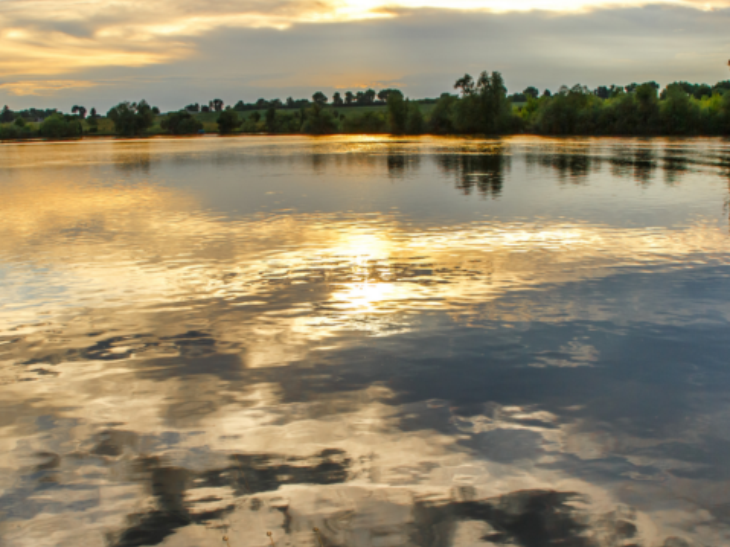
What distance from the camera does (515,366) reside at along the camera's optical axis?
23731 millimetres

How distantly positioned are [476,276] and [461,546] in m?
23.5

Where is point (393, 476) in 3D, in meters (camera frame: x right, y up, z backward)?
(0.57, -4.05, -16.42)

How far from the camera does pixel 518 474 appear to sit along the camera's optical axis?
54.8ft

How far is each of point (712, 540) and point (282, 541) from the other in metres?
7.33

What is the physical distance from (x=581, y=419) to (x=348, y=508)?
7.16 m

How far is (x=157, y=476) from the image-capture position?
16470 mm

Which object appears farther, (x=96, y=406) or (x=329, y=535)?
(x=96, y=406)

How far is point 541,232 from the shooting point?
49464 millimetres

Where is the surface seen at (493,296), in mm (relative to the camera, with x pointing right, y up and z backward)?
(4973, -945, -32635)

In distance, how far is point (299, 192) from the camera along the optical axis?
73.9 meters

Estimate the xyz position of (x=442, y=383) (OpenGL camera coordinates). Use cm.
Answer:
(206, -294, -2206)

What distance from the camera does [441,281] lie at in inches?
1404

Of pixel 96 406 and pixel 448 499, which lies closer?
pixel 448 499

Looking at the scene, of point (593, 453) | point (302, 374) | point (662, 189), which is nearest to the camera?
point (593, 453)

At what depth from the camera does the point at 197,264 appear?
39468mm

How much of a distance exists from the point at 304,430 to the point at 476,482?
4482 mm

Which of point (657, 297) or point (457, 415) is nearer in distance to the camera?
point (457, 415)

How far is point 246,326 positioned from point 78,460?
11.3 meters

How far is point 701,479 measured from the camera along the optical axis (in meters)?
16.6

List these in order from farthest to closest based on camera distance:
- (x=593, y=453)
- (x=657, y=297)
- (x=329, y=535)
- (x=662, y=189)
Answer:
(x=662, y=189), (x=657, y=297), (x=593, y=453), (x=329, y=535)

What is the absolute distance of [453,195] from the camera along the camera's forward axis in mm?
70074

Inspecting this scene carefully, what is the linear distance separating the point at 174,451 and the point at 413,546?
20.6ft
